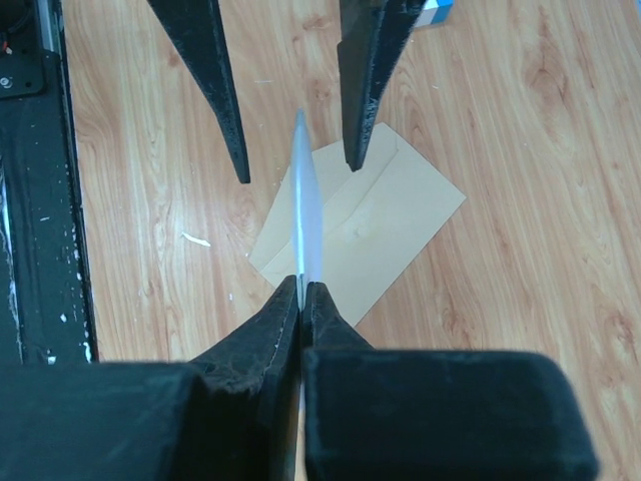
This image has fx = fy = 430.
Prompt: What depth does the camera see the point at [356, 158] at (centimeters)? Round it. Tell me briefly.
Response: Around 19 cm.

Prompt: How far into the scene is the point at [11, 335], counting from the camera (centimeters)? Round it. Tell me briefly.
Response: 42 cm from the camera.

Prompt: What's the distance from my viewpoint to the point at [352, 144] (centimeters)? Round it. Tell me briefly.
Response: Somewhere near 19 cm.

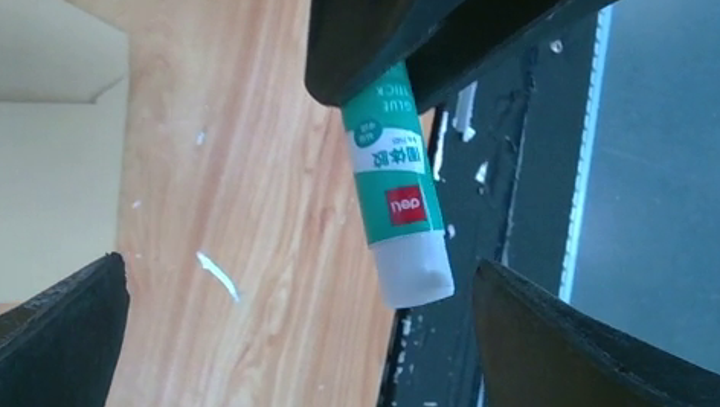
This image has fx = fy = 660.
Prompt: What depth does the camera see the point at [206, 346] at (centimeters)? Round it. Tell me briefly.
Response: Around 33 cm.

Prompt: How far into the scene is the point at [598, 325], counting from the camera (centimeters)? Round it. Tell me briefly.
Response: 11 cm from the camera.

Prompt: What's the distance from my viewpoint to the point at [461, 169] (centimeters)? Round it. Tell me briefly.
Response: Somewhere near 42 cm.

